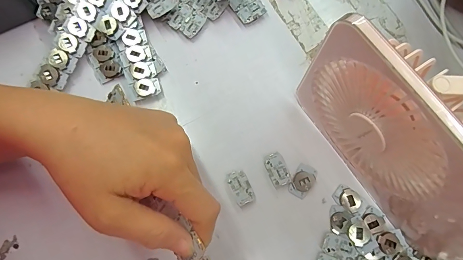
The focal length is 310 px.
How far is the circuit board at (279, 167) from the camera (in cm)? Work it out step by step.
Edges: (270, 153), (284, 185)
Real span: about 3.2 cm
Apparent span = sqrt((284 - 270)^2 + (185 - 153)^2) = 35 px
Depth = focal length * real span / apparent span = 310 * 3.2 / 35 = 28.3 cm
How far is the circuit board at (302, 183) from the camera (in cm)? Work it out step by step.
Edges: (311, 166), (295, 196)
Real span: about 3.1 cm
Apparent span = sqrt((311 - 295)^2 + (196 - 166)^2) = 34 px
Depth = focal length * real span / apparent span = 310 * 3.1 / 34 = 28.3 cm
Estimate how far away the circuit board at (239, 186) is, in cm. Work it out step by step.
Edges: (232, 171), (248, 203)
Real span: about 3.3 cm
Apparent span = sqrt((248 - 232)^2 + (203 - 171)^2) = 36 px
Depth = focal length * real span / apparent span = 310 * 3.3 / 36 = 28.4 cm
